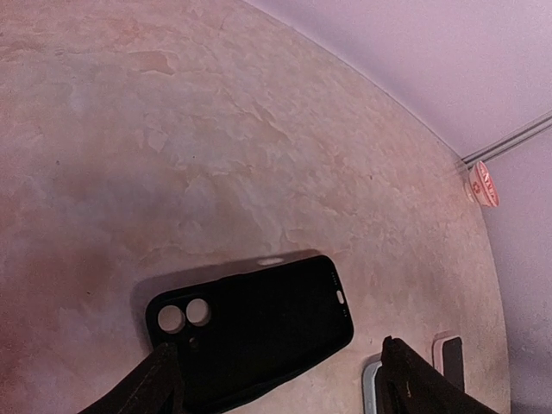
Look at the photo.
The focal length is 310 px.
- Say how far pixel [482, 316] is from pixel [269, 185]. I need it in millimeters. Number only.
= 484
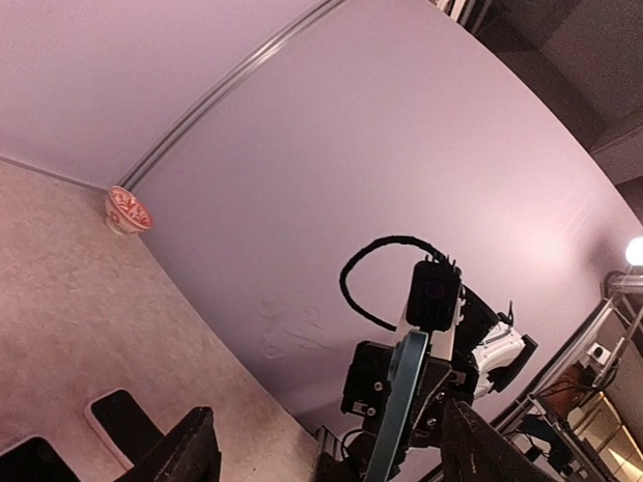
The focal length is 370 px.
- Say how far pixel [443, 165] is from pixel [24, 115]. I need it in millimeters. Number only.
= 830
